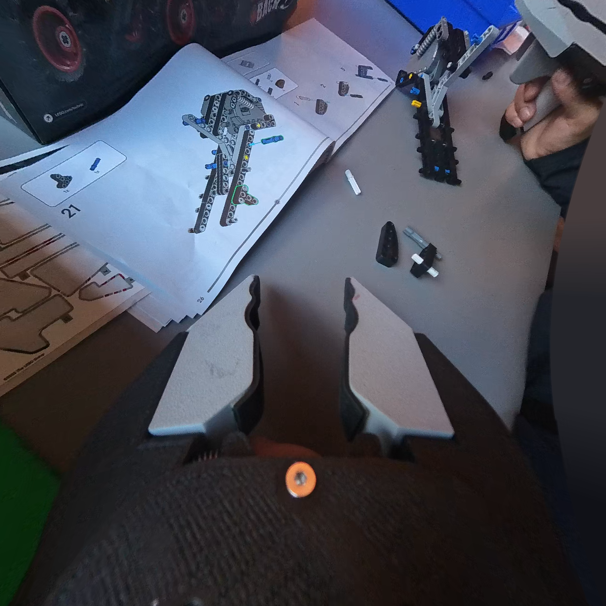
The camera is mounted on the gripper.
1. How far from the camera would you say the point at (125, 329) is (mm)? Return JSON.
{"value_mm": 133}
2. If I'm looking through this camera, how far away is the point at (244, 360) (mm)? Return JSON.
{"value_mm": 81}
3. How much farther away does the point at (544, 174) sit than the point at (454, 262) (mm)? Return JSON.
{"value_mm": 97}
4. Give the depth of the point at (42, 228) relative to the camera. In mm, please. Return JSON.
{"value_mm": 136}
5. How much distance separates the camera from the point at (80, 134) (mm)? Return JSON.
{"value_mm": 161}
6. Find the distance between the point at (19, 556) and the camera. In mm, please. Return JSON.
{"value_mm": 93}
